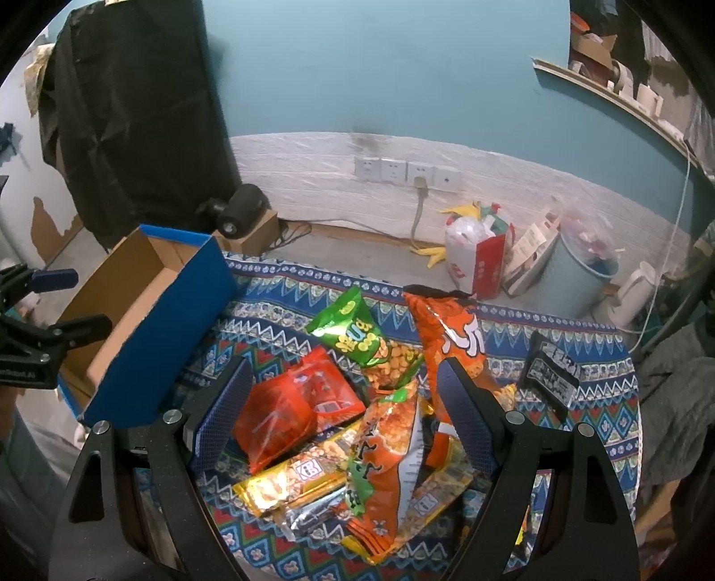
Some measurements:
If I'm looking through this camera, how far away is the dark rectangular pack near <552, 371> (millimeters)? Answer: 267 millimeters
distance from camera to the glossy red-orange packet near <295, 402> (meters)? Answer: 0.261 meters
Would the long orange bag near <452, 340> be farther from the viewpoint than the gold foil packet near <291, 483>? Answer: yes
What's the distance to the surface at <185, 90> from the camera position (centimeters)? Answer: 60.0 centimeters
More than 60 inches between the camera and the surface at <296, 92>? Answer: no
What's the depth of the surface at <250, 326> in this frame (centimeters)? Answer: 35.3 centimeters
